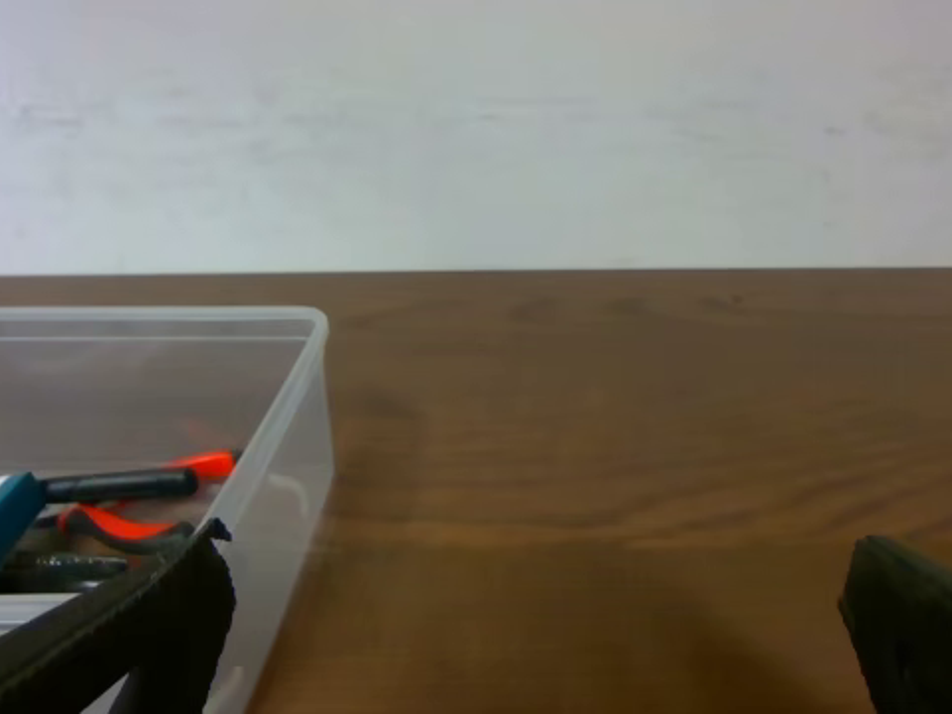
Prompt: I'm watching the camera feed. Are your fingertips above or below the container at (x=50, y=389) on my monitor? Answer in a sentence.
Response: The fingertips appear below the container at (x=50, y=389) in the image.

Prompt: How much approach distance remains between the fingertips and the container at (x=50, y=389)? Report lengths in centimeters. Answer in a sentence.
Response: In the pointing direction, the distance still to close between the jaws and the container at (x=50, y=389) is 22.6 cm.

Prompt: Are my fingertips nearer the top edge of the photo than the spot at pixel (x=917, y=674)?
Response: Yes.

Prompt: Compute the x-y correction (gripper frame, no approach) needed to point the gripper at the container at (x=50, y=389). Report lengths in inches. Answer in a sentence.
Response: It's 10.1 in to the left and 3.4 in down in the gripper's frame.

